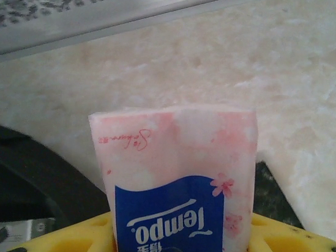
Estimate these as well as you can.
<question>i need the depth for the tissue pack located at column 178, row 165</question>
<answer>About 2.6 in</answer>
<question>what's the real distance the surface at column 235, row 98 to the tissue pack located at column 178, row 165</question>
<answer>About 10.9 in</answer>
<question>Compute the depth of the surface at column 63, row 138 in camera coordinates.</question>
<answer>About 14.6 in</answer>
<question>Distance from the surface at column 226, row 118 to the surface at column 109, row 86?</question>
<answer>About 13.2 in</answer>
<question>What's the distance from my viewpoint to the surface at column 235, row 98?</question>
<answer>About 12.7 in</answer>
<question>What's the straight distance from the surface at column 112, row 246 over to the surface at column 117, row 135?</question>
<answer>About 1.3 in</answer>
